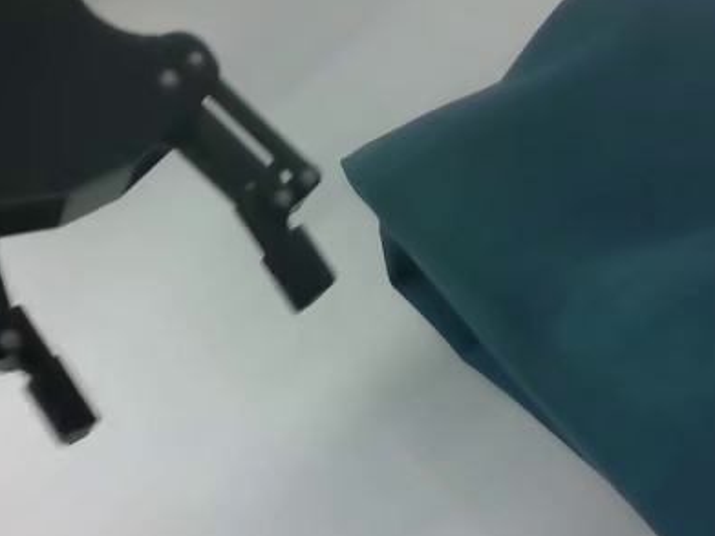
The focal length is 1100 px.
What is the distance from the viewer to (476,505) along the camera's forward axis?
1.073 ft

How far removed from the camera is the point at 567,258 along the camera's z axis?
1.056 ft

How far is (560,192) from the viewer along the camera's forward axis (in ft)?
1.106

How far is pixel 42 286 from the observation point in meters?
0.525

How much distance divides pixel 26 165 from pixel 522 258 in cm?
15.9

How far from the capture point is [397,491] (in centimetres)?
34.4

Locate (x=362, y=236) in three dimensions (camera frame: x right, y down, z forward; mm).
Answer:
(2, -12, 430)

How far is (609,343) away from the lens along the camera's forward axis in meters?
0.295

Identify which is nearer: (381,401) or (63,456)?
(381,401)

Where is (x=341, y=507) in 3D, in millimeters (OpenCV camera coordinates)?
(-5, 77, 351)

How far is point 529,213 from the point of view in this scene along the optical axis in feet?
1.106

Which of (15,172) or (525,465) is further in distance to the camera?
(525,465)

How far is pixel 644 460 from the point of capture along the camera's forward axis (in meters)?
0.277

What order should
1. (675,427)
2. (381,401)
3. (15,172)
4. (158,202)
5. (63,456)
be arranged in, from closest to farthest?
(15,172)
(675,427)
(381,401)
(63,456)
(158,202)

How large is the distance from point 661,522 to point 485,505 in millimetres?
65

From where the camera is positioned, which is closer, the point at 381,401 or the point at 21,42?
the point at 21,42

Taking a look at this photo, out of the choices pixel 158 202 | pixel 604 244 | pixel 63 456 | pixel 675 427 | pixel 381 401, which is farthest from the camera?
pixel 158 202

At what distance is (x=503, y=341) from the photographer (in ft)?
1.046

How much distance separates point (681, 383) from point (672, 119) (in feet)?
0.313

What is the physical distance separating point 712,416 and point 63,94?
16.7cm

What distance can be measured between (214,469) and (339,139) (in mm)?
159

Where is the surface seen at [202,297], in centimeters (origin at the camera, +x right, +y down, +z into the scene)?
(-6.4, 1.2, 45.6)
